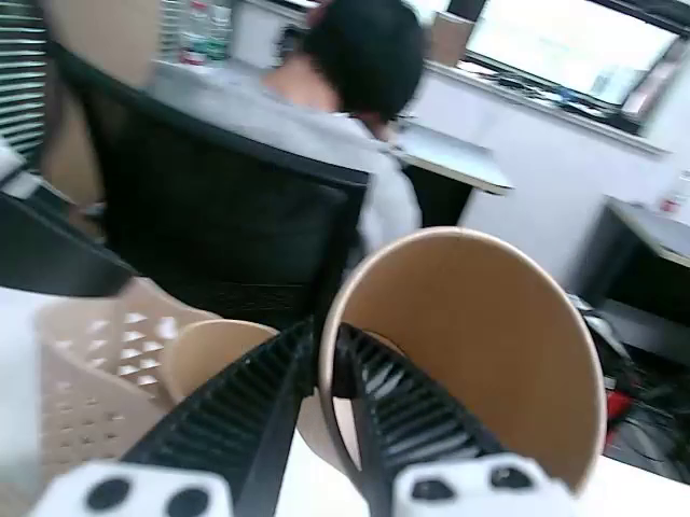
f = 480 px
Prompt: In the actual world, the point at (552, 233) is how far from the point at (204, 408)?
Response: Estimated: 2.33 m.

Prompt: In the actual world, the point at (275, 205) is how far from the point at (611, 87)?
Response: Estimated: 1.94 m.

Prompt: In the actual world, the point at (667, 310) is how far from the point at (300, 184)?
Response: Estimated: 2.17 m.

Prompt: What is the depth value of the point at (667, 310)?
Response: It's roughly 2.19 m from the lens.

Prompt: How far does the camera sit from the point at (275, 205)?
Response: It's about 0.67 m away.

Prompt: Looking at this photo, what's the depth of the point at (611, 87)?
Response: I'd estimate 2.06 m.

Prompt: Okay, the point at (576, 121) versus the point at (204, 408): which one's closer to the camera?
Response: That's the point at (204, 408).

